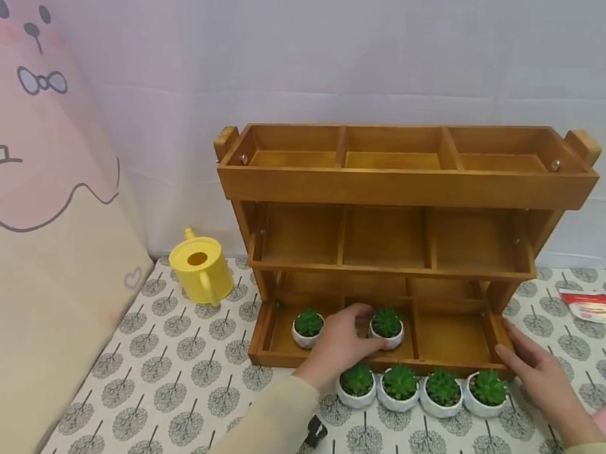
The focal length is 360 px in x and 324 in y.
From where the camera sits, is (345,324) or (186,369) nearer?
(345,324)

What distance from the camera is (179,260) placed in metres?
0.67

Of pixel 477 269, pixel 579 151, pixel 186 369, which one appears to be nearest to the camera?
pixel 579 151

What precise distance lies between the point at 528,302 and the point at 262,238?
0.51m

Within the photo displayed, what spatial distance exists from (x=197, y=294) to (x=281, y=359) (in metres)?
0.21

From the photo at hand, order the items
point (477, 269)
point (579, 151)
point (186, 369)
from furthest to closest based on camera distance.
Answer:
point (186, 369)
point (477, 269)
point (579, 151)

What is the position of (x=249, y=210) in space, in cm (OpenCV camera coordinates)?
(-7.7, -2.7, 51.9)

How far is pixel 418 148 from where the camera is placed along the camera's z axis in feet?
1.55

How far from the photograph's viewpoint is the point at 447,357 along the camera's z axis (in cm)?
55.7

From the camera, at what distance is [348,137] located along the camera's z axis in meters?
0.48

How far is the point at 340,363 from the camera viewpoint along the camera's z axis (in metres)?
0.48

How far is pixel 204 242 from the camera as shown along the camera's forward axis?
693mm

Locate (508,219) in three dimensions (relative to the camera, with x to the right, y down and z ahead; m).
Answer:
(0.314, -0.013, 0.529)

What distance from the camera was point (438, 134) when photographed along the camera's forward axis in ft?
1.52

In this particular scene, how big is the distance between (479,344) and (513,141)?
374mm

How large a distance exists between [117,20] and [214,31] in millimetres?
150

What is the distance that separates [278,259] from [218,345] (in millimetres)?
238

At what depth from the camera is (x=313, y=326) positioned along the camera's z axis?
0.60m

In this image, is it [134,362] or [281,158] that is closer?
[281,158]

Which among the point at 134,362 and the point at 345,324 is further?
the point at 134,362

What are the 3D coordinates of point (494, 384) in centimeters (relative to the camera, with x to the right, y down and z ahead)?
(26.9, 24.5, 49.1)

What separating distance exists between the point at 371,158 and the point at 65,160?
0.46 m

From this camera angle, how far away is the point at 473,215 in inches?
20.32
